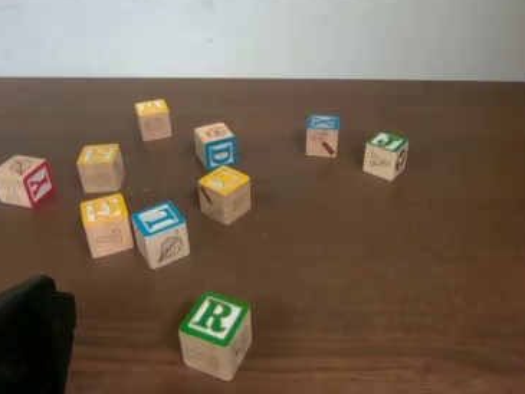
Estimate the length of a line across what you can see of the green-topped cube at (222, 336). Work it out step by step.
Actual span ≈ 3.9 cm
Opposite edges: (185, 322), (248, 346)
Span in pixels = √((248 - 185)² + (346 - 322)²) = 67 px
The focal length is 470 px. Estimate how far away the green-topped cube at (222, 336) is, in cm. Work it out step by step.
Distance from the camera = focal length · actual span / span in pixels = 470 · 3.9 / 67 = 27.4 cm
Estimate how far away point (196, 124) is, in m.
0.514
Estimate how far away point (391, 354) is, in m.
0.273
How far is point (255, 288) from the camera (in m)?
0.315
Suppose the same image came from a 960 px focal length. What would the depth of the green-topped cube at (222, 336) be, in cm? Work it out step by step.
Distance from the camera = focal length · actual span / span in pixels = 960 · 3.9 / 67 = 55.9 cm
